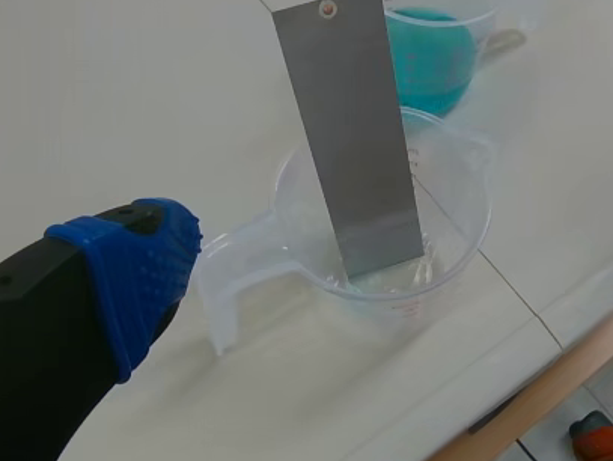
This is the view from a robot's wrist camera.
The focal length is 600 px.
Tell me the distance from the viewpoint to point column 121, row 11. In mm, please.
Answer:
The depth is 427 mm.
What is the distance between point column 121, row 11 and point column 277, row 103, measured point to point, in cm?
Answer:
I get 14.1 cm.
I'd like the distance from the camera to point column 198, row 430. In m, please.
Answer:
That's 0.290 m.
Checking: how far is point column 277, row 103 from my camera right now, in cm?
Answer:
Looks like 38.0 cm.
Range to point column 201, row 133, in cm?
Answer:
The depth is 37.3 cm.
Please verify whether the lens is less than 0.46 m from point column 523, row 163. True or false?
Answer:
True
